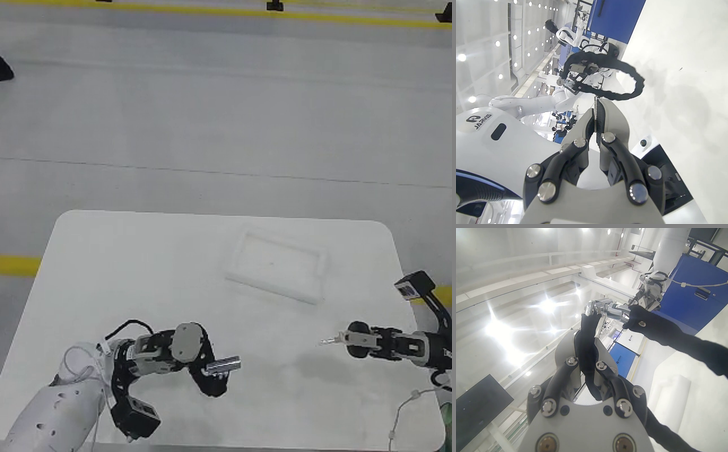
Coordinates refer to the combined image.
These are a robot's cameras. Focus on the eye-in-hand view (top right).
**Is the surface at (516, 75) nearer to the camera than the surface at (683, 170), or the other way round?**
the surface at (683, 170)

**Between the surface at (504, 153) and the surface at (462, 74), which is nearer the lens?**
the surface at (504, 153)

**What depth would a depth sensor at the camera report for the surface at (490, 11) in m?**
3.20 m

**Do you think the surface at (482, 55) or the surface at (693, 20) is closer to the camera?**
the surface at (693, 20)

